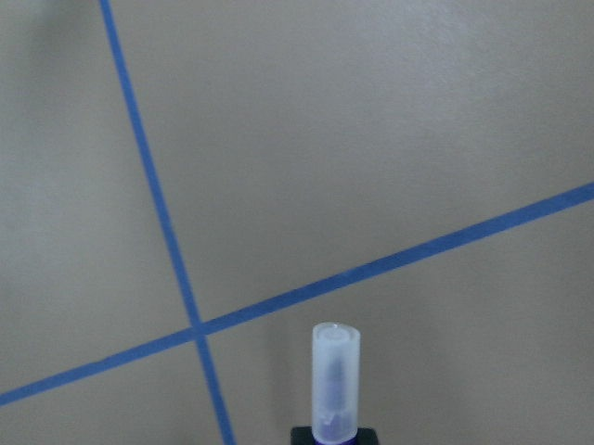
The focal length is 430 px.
Which of these is closer to the viewer: the point at 516,74 or the point at 148,286? Reply in plain English.
Closer: the point at 516,74
How far back from the lens is the point at 316,115? Reply in plain English.
The camera is 34.0 centimeters from the point at 316,115.
Of the point at 561,60 and the point at 76,37, which lies nearer to the camera? Reply in plain English.
Looks like the point at 561,60.
Estimate depth: the point at 497,235. Reply in plain English.
About 28.6 centimeters.
how far away is the point at 516,74 from the point at 444,342
Reply in plain English.
Estimated: 19.2 centimeters.
the depth at the point at 444,342? Reply in plain English.
Approximately 28.5 centimeters.
How far off is the point at 561,60 from the point at 148,286? Reply in plain English.
Around 35.6 centimeters, point to point.
